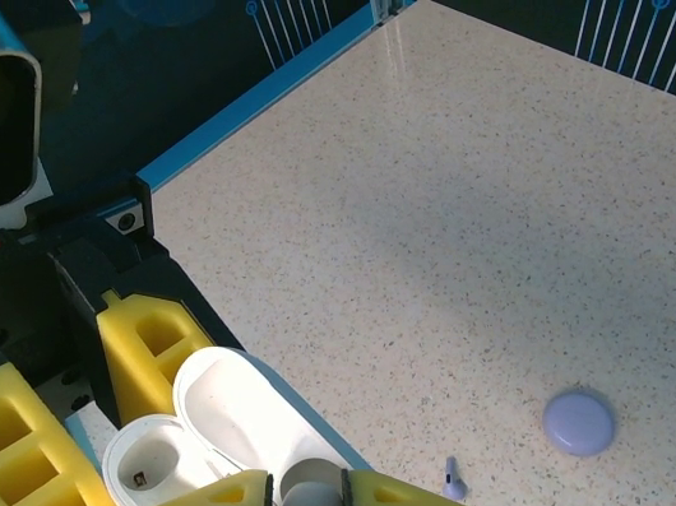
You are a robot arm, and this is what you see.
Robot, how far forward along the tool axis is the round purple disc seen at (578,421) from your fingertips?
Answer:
0.234 meters
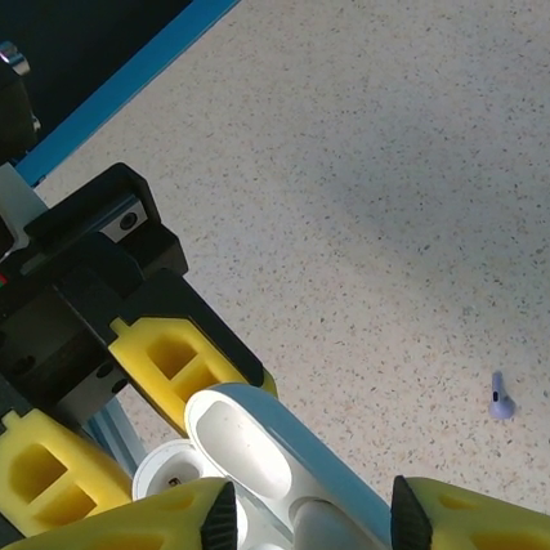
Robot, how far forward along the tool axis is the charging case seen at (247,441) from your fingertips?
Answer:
0.020 meters
